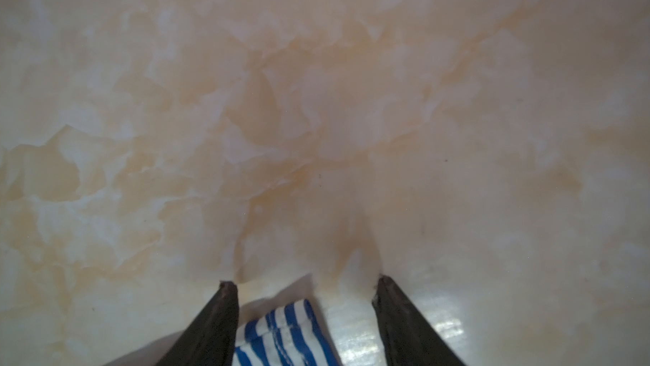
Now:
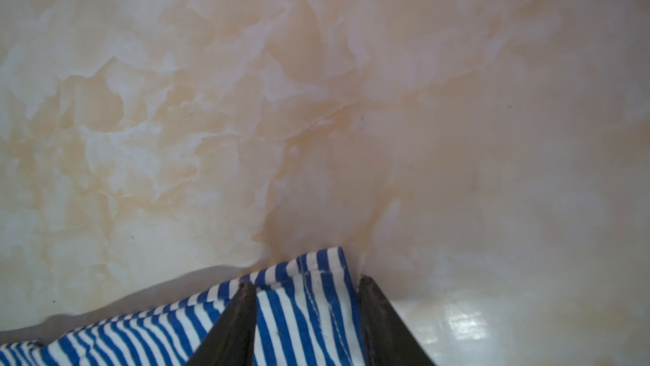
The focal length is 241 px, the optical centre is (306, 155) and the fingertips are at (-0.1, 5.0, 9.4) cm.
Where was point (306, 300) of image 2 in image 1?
[278, 355]
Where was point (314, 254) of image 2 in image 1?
[282, 309]
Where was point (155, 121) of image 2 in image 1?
[115, 188]
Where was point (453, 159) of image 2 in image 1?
[404, 209]
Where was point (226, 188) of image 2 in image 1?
[192, 251]
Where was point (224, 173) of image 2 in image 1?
[189, 236]
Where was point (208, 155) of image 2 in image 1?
[172, 219]
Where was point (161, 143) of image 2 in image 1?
[122, 210]
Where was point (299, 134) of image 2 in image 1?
[262, 193]
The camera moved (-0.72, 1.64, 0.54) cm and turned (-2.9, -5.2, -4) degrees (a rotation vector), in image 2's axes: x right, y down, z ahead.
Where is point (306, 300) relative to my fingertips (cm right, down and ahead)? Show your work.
Match in image 1: (278, 355)
Lens distortion: small
With the camera's turn undone = (278, 355) rotated by (2.9, 5.2, 4) degrees = (288, 332)
Disparity in y = 332 - 300 = 32 px
Pixels from centre = 332 - 155 = 177 px
Depth = (focal length * move down - pixels from centre * move ahead) / disparity = (241 * 1.64 - 177 * 0.54) / 32 = (395.24 - 95.58) / 32 = 299.66 / 32 = 9.4 cm
Right of the camera ~ 0.0 cm
Down from the camera ~ 5.3 cm
From the fingertips = (right, down, depth) - fingertips = (0.0, 5.3, 9.4) - (-0.1, 5.0, 9.4) = (0.1, 0.3, 0.0) cm
Between the fingers? yes
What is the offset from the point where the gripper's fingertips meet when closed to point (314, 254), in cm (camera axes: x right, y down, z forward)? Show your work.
Match in image 1: (282, 309)
Lens distortion: small, but non-square pixels can throw off triangulation
Estimated depth ~ 9.8 cm
Right of the camera ~ 0.3 cm
Down from the camera ~ 3.8 cm
From the fingertips = (right, down, depth) - fingertips = (0.3, 3.8, 9.8) - (-0.1, 5.0, 9.4) = (0.4, -1.2, 0.4) cm
Between the fingers? maybe
